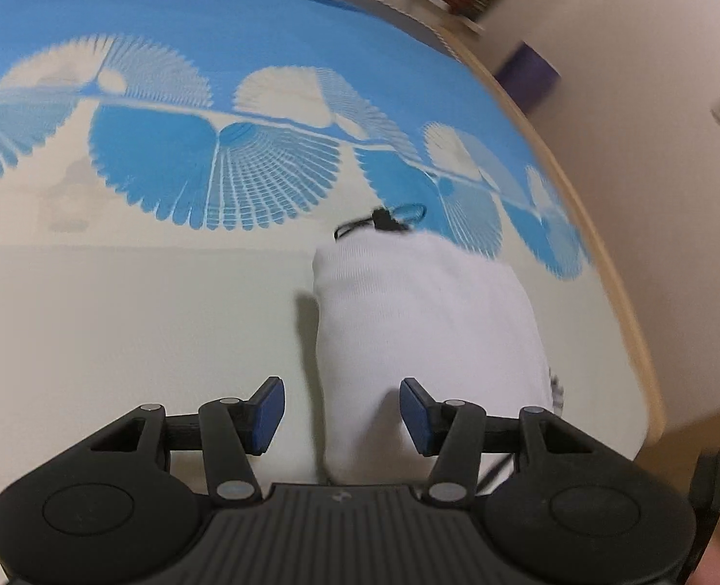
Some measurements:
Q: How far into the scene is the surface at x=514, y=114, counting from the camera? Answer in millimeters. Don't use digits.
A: Nine hundred nineteen millimetres.
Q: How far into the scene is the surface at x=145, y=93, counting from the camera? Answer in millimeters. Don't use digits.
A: Two hundred ninety-five millimetres.
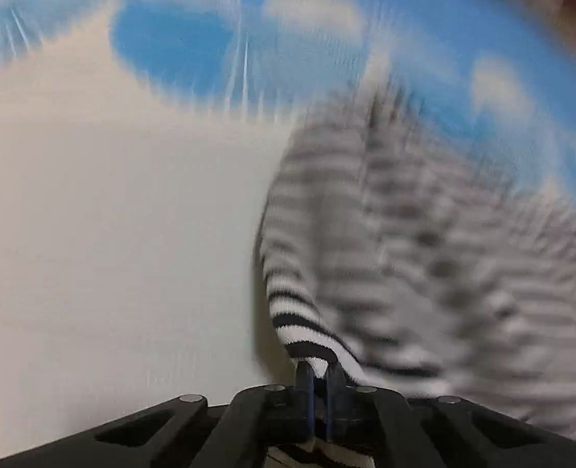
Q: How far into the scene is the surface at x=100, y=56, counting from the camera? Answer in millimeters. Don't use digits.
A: Two hundred seventy-six millimetres.
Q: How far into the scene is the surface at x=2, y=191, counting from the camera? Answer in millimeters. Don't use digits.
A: One hundred ninety-nine millimetres.
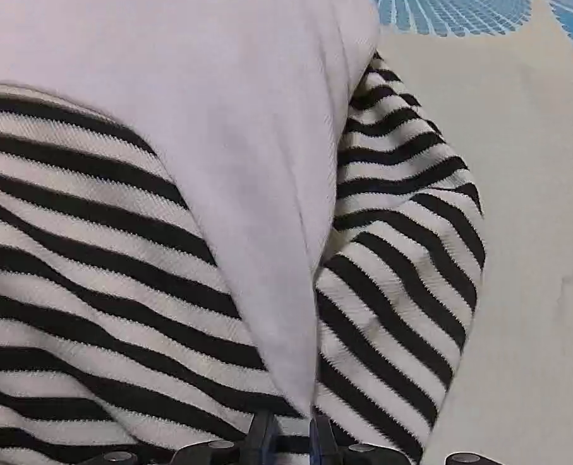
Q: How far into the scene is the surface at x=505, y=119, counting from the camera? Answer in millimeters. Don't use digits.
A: Two hundred eighty-nine millimetres.
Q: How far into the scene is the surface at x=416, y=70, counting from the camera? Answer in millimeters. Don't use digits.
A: Three hundred seven millimetres.
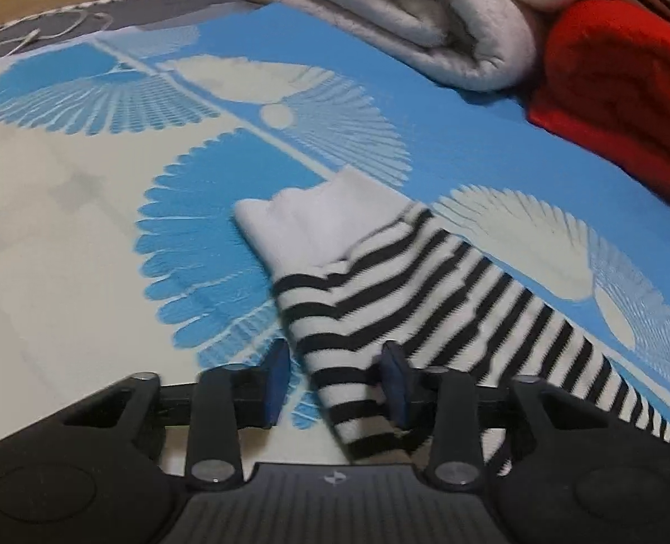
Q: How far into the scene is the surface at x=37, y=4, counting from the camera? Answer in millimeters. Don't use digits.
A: Four hundred five millimetres.
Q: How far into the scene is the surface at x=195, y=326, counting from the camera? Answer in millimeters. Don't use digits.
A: One hundred eighty-seven millimetres.
